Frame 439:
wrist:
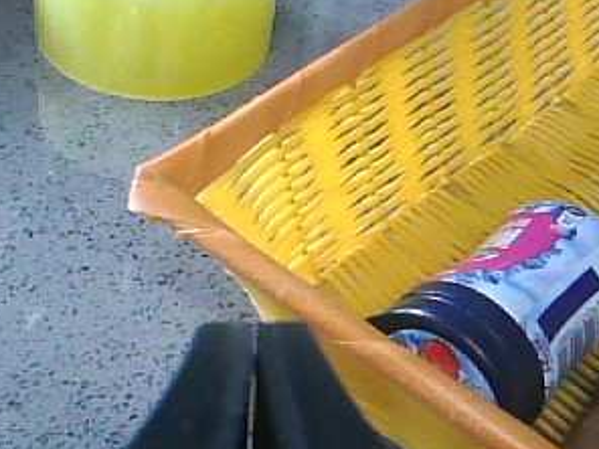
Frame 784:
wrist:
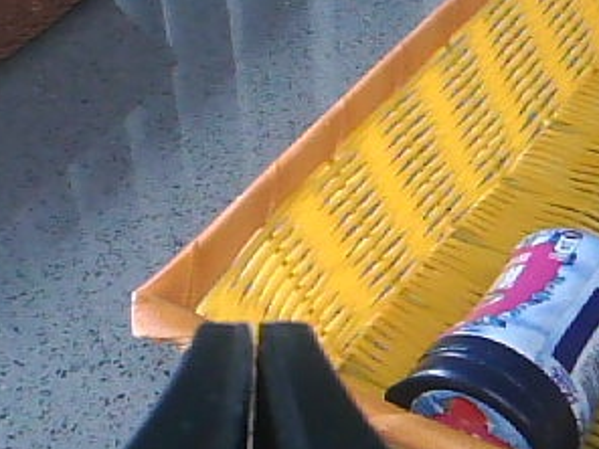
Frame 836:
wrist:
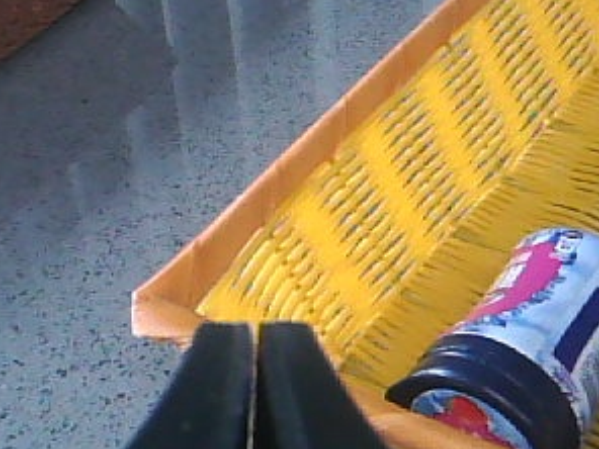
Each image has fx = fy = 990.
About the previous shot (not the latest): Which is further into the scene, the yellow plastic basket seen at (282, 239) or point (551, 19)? Point (551, 19).
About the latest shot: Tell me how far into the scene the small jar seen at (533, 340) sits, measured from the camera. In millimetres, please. 280 mm.
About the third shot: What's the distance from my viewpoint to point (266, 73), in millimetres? 529 mm.
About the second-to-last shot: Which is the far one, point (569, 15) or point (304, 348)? Point (569, 15).
